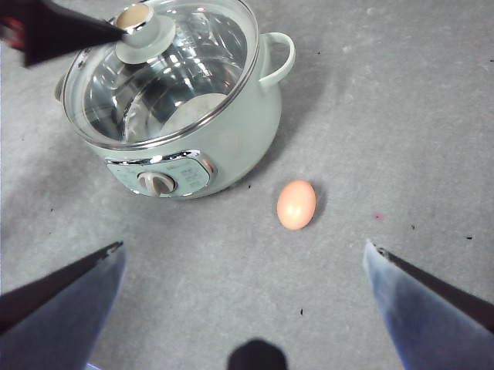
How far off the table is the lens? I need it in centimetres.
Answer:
It's 38.1cm up.
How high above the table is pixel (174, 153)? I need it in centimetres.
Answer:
It's 11.6cm up.
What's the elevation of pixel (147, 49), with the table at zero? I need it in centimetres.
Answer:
Its height is 16.6cm.
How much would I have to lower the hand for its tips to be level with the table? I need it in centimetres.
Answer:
The tips are 25.5cm up.
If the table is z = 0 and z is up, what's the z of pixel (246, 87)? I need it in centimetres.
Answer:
Its height is 12.7cm.
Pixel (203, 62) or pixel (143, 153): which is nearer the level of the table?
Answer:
Pixel (203, 62) is lower.
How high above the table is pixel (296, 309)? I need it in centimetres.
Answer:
Its height is 0.0cm.
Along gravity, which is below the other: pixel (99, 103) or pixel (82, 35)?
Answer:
It's pixel (99, 103).
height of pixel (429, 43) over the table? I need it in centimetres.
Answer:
Its height is 0.0cm.
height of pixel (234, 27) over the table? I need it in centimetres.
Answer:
It's 12.6cm up.
